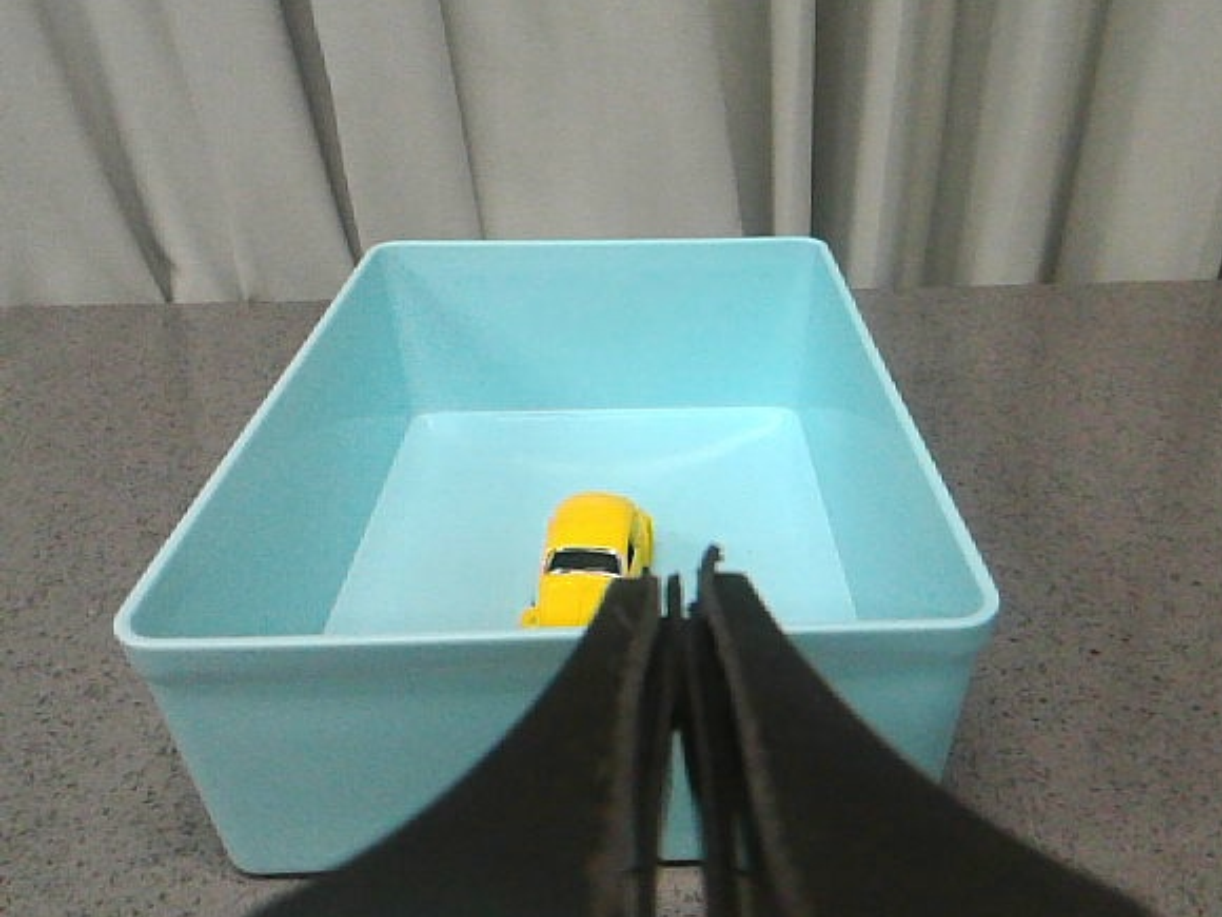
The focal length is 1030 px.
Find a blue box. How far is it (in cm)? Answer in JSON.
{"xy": [333, 654], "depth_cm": 27.0}
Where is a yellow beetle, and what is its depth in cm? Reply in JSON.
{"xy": [601, 538], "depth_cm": 41.3}
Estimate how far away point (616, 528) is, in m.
0.42
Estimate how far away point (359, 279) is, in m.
0.50
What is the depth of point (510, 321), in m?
0.56
